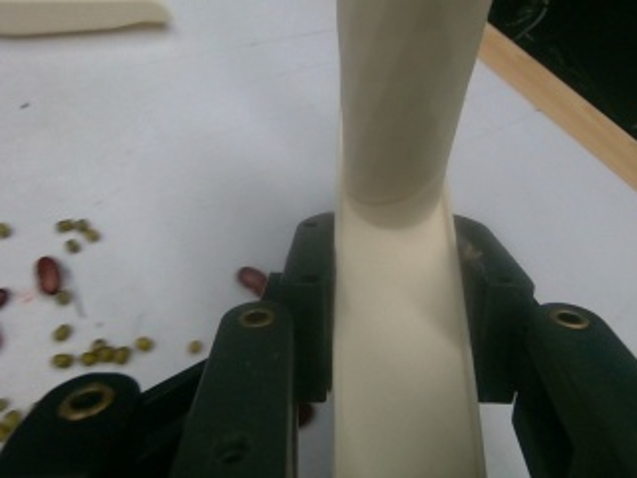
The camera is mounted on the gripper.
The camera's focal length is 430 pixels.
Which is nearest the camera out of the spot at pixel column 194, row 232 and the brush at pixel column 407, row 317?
the brush at pixel column 407, row 317
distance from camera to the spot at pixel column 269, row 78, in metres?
approx. 0.242 metres
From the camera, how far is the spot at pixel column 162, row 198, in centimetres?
approx. 18.2 centimetres
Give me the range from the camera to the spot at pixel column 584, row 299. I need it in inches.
approx. 7.7 inches
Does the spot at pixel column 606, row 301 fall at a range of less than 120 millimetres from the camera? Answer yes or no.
no
